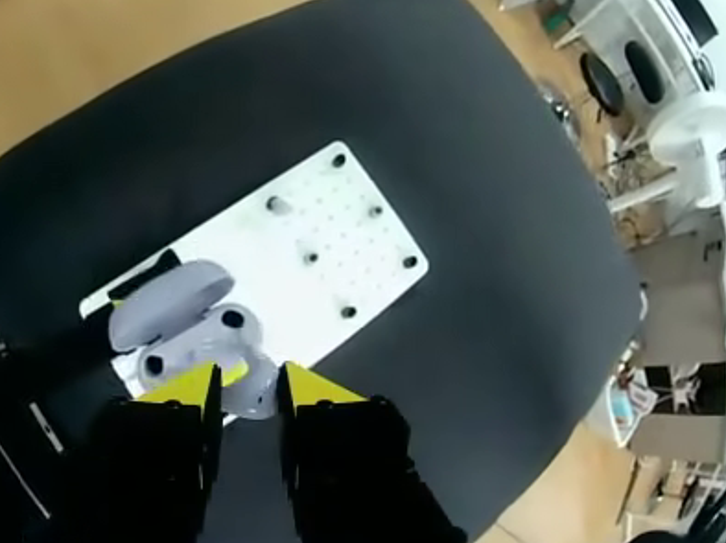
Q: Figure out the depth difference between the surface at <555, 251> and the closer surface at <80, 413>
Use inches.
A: 9 in
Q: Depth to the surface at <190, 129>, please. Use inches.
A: 13 in
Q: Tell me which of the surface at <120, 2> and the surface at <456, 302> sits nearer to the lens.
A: The surface at <456, 302>
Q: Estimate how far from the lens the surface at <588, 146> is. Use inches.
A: 70 in
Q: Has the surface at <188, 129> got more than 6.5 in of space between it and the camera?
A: Yep
